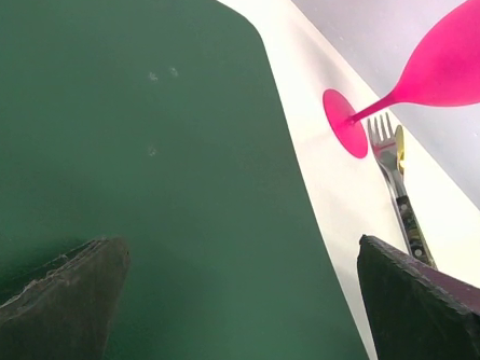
Q: What lateral correction lines the TCP up with the dark green placemat seen at (100, 101)?
A: 6.2 centimetres to the left
Q: Left or right: where is the fork seen at (381, 134) relative to the jaws?
A: right
Q: How much more forward travel do the fingers need to be level with the dark green placemat seen at (100, 101)?
A: about 6.9 centimetres
Q: Question for the scene: gripper goes 48 centimetres ahead in its facing direction — is the fork seen at (381, 134) still beyond it? (Y/N)
A: N
